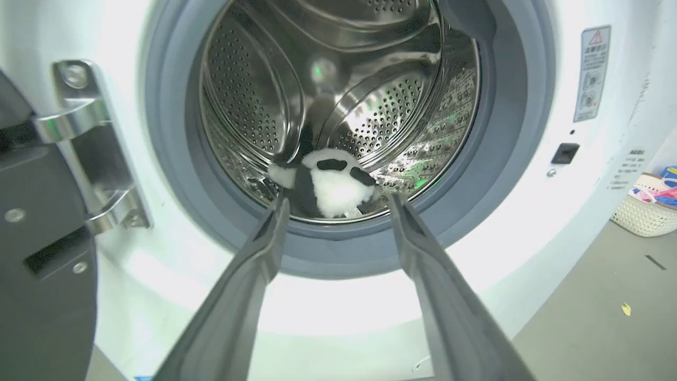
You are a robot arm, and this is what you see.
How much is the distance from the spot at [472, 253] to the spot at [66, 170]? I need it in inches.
That's roughly 15.7in.
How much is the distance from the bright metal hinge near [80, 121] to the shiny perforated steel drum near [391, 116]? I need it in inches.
That's roughly 22.0in.
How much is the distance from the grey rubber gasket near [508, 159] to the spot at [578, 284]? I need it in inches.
That's roughly 30.3in.
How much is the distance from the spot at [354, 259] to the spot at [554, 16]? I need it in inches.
That's roughly 11.5in.
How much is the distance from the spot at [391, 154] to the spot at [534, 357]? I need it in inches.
That's roughly 22.5in.
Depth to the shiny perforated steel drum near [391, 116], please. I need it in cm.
It's roughly 61.9cm from the lens.
